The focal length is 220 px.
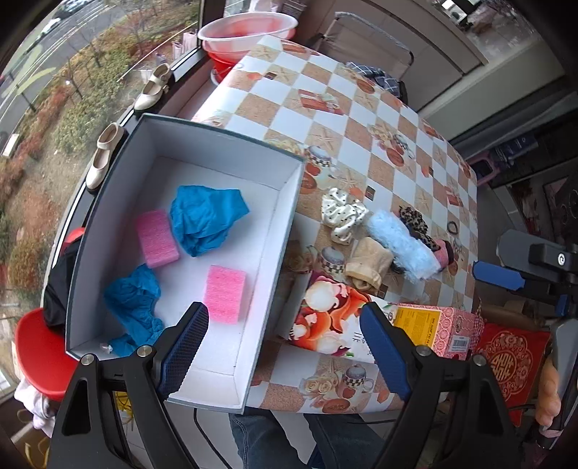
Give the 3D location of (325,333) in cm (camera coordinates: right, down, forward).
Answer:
(5.0, 10.4, 24.7)

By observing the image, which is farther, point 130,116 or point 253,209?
point 130,116

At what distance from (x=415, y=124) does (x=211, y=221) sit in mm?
574

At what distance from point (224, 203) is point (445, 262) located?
0.438m

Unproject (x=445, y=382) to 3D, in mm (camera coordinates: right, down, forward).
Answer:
(62, 52, 55)

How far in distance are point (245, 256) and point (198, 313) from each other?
7.90 inches

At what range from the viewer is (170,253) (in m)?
0.247

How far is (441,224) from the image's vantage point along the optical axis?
43.3cm

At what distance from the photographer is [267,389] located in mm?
276

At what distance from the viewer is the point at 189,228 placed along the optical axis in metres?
0.236

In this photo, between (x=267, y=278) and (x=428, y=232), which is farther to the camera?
(x=428, y=232)

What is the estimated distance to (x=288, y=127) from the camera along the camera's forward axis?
13.76 inches

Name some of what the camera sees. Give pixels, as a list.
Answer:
- white box (275, 245)

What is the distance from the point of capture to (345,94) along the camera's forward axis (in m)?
0.402

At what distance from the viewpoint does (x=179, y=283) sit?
26.8 centimetres

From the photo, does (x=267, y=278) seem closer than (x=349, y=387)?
Yes

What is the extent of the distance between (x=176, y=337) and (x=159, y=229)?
209 mm

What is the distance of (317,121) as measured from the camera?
36.9 cm
